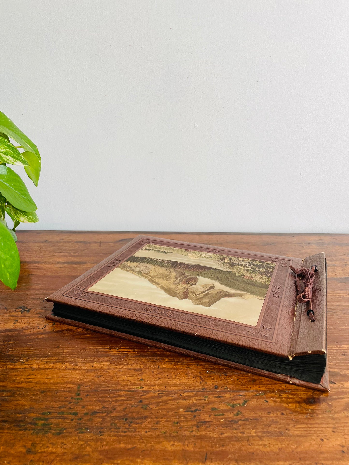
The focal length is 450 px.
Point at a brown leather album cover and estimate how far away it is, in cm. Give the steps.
Pixel: (209, 307)
Edges: (51, 295), (325, 323)
Size in pixels = sqrt((325 - 51)**2 + (323 - 295)**2) = 275 px
Physical size ~ 34.2 cm
Depth = focal length * physical size / size in pixels = 450 * 34.2 / 275 = 56.0 cm
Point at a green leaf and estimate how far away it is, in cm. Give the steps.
Pixel: (32, 166)
Edges: (29, 151), (37, 186)
Size in pixels = sqrt((37 - 29)**2 + (186 - 151)**2) = 36 px
Physical size ~ 4.6 cm
Depth = focal length * physical size / size in pixels = 450 * 4.6 / 36 = 57.5 cm
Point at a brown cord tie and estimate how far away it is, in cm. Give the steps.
Pixel: (306, 288)
Edges: (303, 267), (310, 322)
Size in pixels = sqrt((310 - 303)**2 + (322 - 267)**2) = 55 px
Physical size ~ 7.1 cm
Depth = focal length * physical size / size in pixels = 450 * 7.1 / 55 = 58.1 cm
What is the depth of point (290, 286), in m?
0.60
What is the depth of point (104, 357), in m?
0.52
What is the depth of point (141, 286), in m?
0.60
